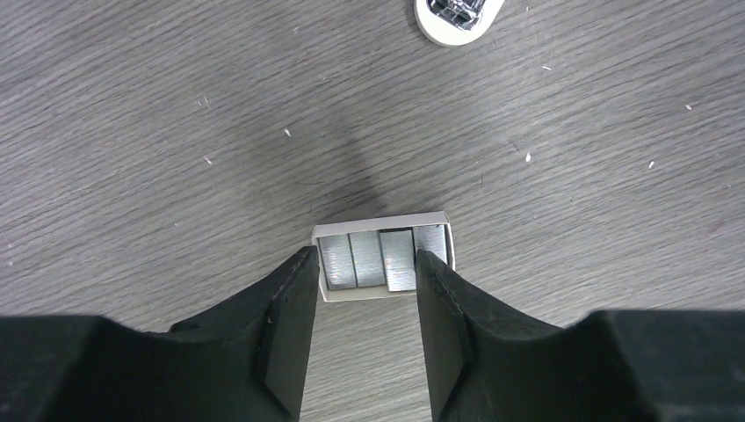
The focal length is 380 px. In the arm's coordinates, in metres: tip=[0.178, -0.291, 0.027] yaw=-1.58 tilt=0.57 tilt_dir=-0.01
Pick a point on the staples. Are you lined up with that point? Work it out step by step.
Staples: at (384, 258)
Going straight down, the gripper lands at: (364, 256)
Error right in the picture: about 0.008 m
Error up in the picture: about 0.000 m
Picture right, in the arm's axes = (cos(yaw), sin(yaw)) = (cos(-1.58), sin(-1.58)) = (-0.009, -1.000)
Picture up, in the arm's axes = (-sin(yaw), cos(yaw)) = (1.000, -0.009)
Move = error right * picture right + error up * picture up = 0.008 * (-0.009, -1.000) + 0.000 * (1.000, -0.009) = (0.000, -0.008) m
Target = tip + move = (0.178, -0.291) + (0.000, -0.008) = (0.178, -0.299) m
Distance to move = sqrt(0.000^2 + (-0.008)^2) = 0.008 m
Lined up (within 0.02 m)? 0.008 < 0.02, so yes
